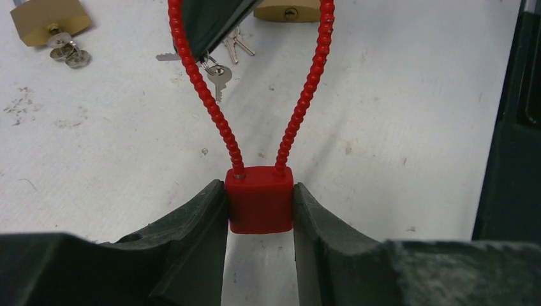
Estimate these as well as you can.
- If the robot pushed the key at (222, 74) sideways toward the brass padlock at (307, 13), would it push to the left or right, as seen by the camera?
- Right
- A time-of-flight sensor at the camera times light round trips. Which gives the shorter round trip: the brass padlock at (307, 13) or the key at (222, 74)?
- The key
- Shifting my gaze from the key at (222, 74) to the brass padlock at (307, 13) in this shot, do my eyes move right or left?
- Right
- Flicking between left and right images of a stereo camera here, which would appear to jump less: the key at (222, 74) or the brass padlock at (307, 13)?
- The brass padlock
